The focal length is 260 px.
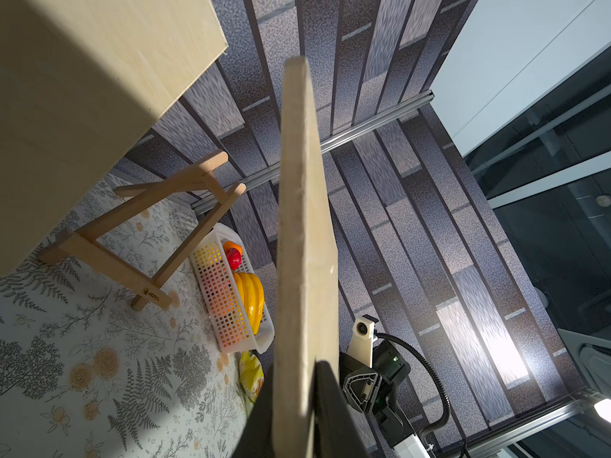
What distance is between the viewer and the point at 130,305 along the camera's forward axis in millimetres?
428

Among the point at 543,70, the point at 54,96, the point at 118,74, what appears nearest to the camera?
the point at 54,96

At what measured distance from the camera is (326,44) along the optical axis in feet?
1.794

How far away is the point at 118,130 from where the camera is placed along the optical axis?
0.225m

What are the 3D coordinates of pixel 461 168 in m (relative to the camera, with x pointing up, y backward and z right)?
(0.196, -0.917, 0.538)

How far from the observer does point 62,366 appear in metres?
0.288

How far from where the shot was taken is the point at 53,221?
0.743 feet

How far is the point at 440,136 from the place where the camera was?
939mm

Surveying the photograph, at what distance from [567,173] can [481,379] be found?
1.574m

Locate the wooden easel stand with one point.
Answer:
(146, 233)

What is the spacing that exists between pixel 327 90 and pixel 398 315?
68.6 cm

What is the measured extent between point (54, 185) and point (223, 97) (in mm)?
408

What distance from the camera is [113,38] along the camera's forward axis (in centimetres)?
17.9

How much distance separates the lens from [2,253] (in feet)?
0.687

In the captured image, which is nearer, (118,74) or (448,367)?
(118,74)

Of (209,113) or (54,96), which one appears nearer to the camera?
(54,96)

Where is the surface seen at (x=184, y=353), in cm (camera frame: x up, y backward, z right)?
(-23.8, -51.8, -24.9)

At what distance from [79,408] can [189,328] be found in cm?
28.0
